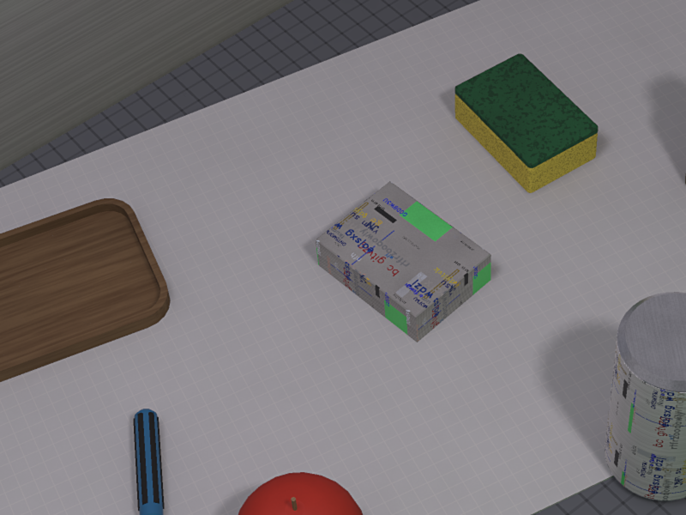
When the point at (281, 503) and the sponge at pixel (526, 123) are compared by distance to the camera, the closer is the point at (281, 503).
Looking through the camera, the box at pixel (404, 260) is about 106 centimetres away.
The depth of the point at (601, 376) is 103 centimetres.
